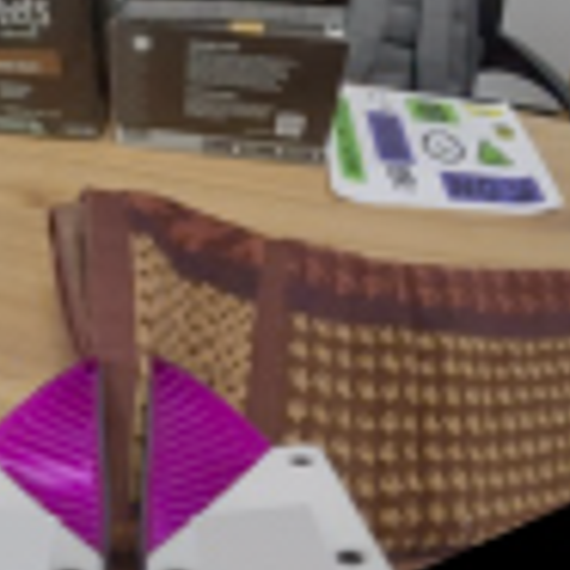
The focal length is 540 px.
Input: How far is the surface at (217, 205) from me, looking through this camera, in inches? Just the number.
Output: 12.8
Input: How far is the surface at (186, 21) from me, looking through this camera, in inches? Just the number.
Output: 10.8
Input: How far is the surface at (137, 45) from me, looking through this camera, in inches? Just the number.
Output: 11.2
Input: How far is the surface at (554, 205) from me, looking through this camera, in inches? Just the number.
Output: 14.9
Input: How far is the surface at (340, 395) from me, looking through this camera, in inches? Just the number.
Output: 9.5
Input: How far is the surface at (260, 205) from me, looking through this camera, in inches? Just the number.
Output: 13.1
